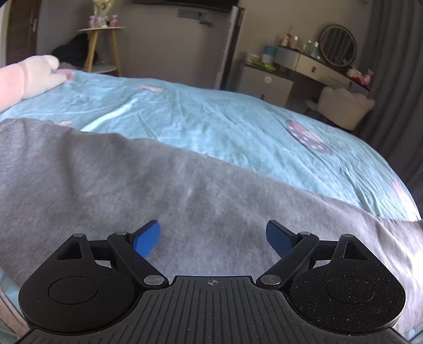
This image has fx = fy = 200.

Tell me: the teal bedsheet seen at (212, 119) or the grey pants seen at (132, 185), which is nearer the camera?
The grey pants
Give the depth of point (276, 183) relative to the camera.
23.4 centimetres
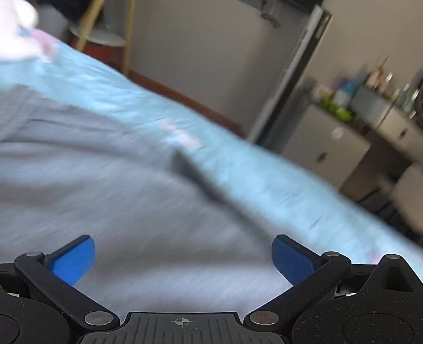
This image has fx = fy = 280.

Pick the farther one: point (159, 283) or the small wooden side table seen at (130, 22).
The small wooden side table seen at (130, 22)
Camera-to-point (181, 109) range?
50.4 centimetres
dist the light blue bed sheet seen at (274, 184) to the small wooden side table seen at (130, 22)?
159.1 centimetres
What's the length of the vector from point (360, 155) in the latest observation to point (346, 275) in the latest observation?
137.8 centimetres
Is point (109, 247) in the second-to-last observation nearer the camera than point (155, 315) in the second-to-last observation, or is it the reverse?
Point (155, 315) in the second-to-last observation
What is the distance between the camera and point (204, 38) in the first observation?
143.1 centimetres
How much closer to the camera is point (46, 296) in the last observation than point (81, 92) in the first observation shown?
34.8 centimetres
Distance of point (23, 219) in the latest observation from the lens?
17.9 centimetres
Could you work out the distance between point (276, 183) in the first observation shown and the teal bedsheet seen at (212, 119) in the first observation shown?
21.4 centimetres
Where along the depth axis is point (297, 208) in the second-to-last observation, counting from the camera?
22.0 centimetres
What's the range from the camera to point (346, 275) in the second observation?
8.4 centimetres
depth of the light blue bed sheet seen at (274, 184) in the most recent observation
44.0 centimetres
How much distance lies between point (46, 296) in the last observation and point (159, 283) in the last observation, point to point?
14.1 centimetres
